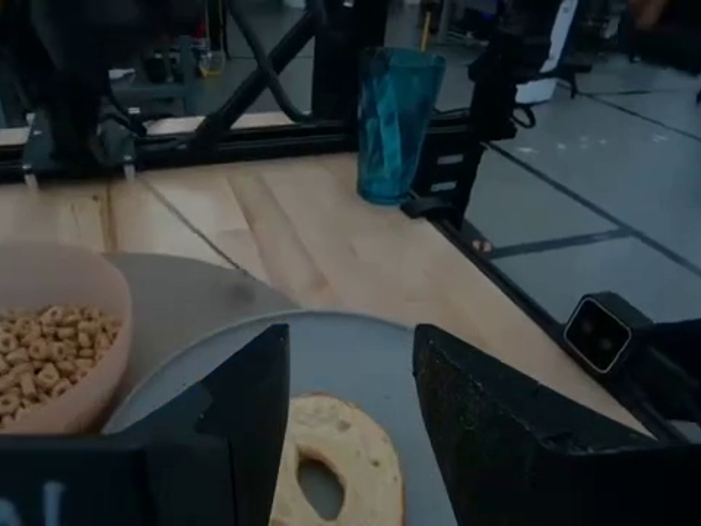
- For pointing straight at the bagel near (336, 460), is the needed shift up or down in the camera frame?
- down
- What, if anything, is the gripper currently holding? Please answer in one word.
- Nothing
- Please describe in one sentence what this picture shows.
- An open black gripper is positioned over a plate with a cut bagel on a wooden table, with a bowl of ring-shaped cereal to the left and a blue-green cup farther back.
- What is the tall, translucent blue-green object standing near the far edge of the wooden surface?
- It is a drinking cup.
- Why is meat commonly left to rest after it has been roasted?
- Resting helps the meat retain its juices when it is carved.
